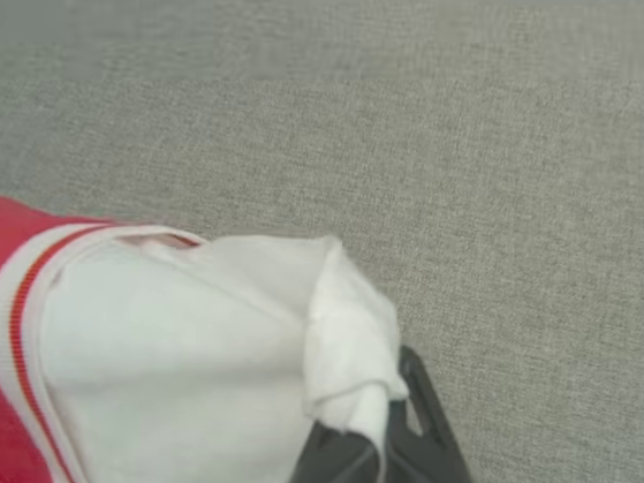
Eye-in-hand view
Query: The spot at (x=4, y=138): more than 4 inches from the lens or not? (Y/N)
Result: Y
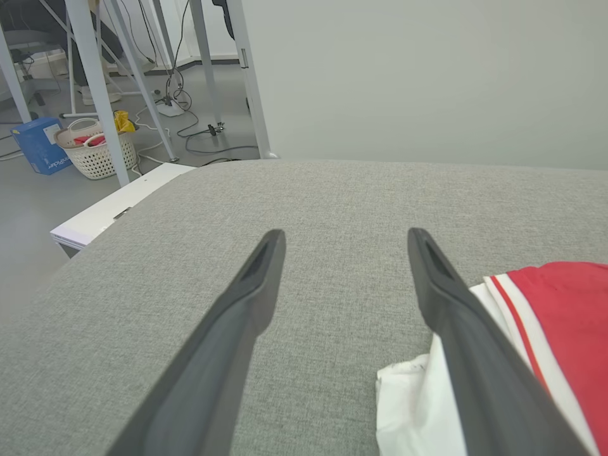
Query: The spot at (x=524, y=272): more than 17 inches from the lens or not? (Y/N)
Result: N
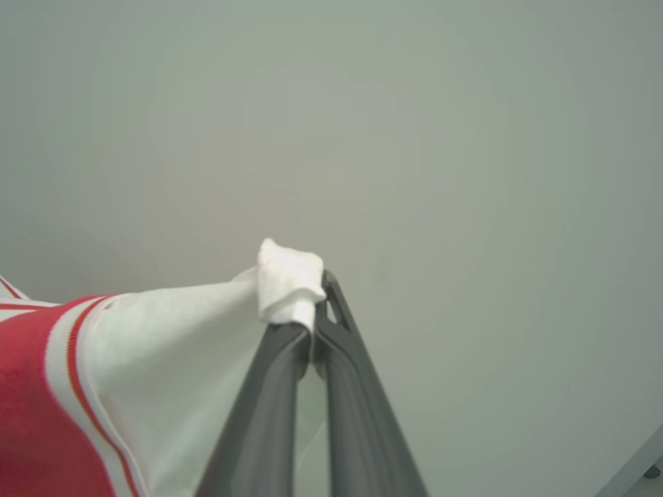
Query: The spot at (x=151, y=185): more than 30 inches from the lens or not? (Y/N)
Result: N
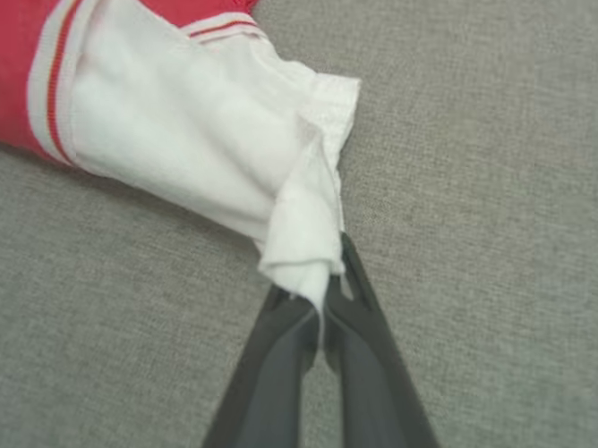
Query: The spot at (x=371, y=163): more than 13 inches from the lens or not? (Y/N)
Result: N
